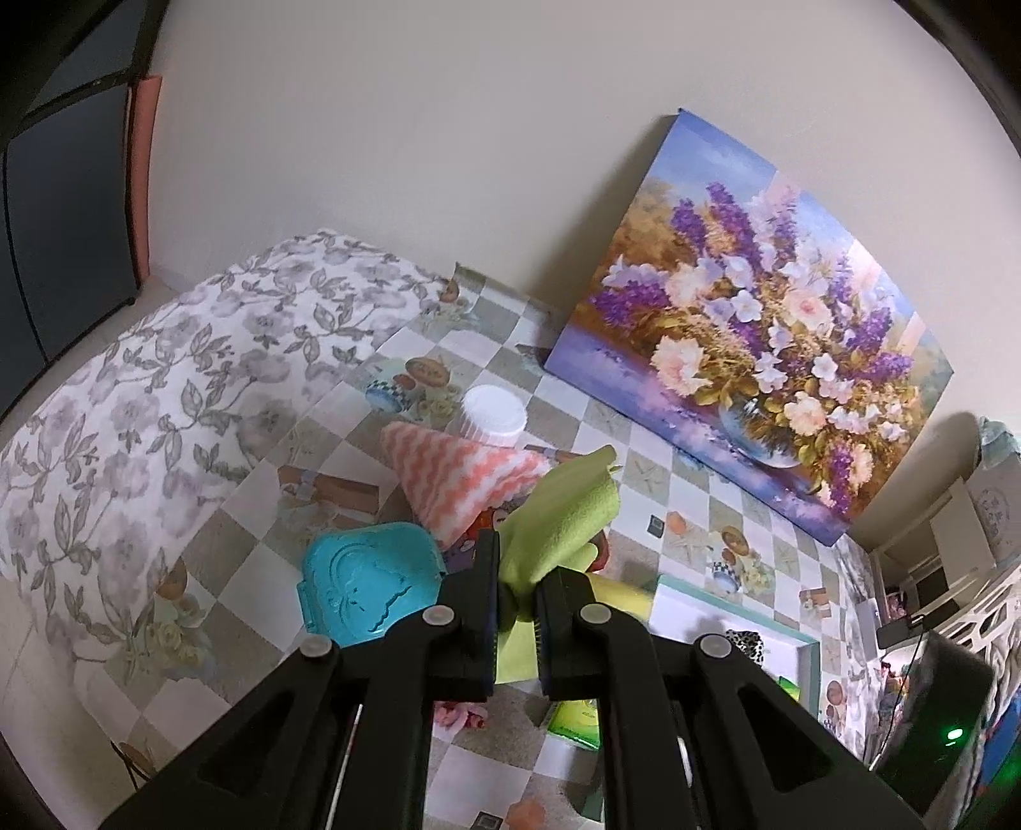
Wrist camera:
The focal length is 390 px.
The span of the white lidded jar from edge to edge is 4.9 centimetres.
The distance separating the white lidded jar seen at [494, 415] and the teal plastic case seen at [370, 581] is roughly 14.6 centimetres.
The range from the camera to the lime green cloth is 10.8 centimetres.
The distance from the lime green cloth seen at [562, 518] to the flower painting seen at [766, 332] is 46.2 centimetres.
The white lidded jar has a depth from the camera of 28.5 centimetres.
